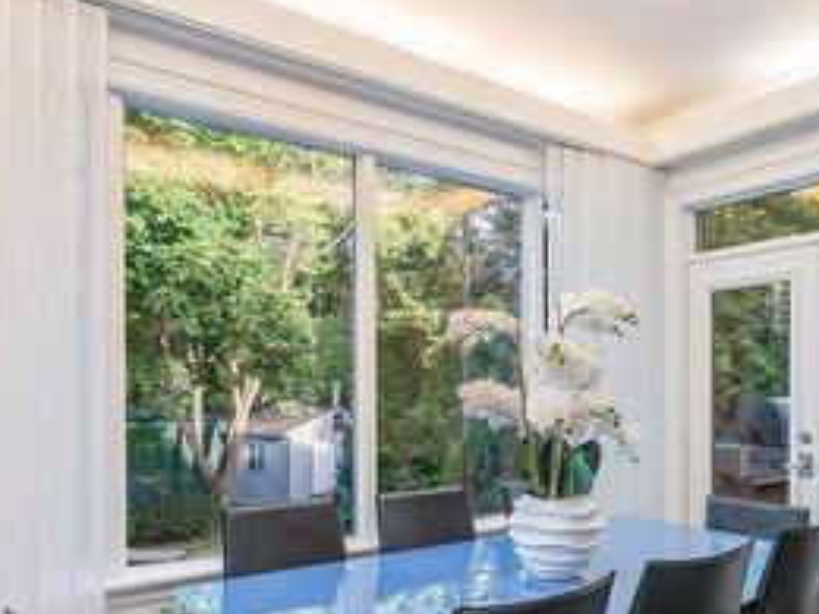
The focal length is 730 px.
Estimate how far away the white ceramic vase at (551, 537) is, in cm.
218.6
